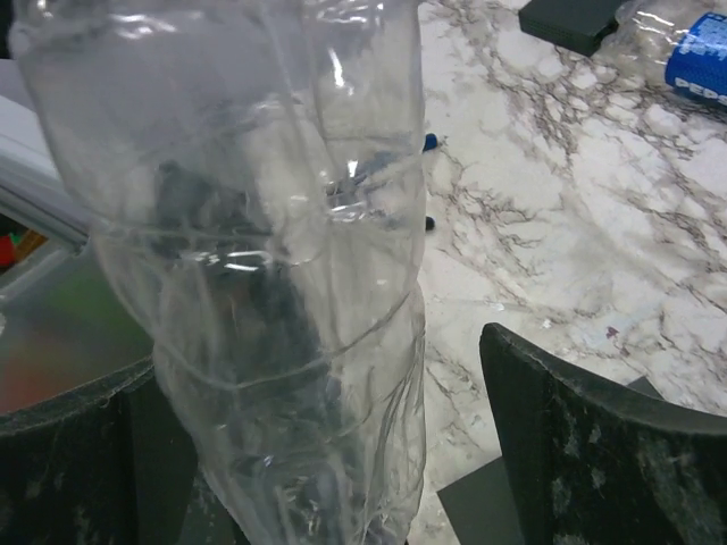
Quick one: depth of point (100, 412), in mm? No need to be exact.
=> 82 millimeters.
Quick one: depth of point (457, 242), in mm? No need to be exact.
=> 419 millimeters.
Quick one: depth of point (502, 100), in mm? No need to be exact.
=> 475 millimeters.
